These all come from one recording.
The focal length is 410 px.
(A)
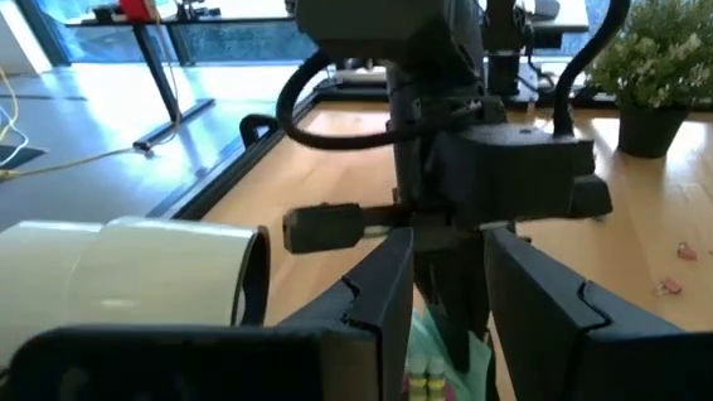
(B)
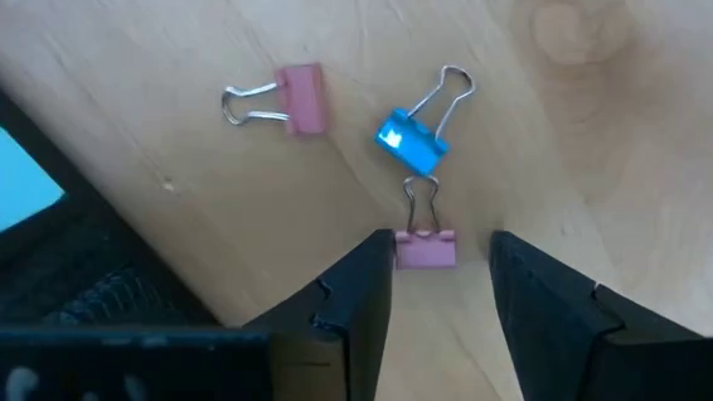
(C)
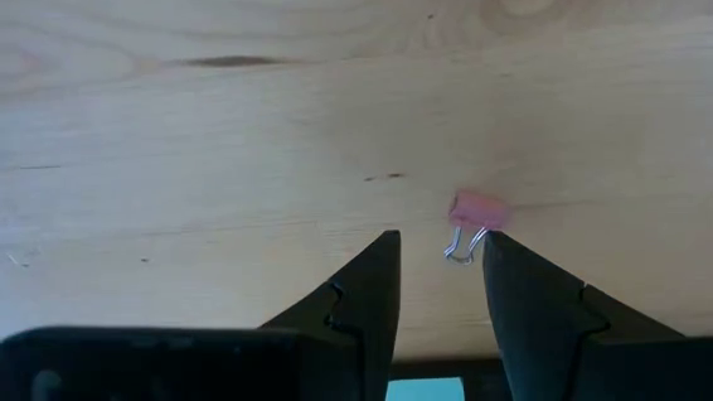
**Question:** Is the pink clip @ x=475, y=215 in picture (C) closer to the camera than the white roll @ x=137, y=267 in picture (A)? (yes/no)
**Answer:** Yes

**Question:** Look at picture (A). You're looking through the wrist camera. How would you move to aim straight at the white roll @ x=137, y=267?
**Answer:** 17cm left, 8cm down

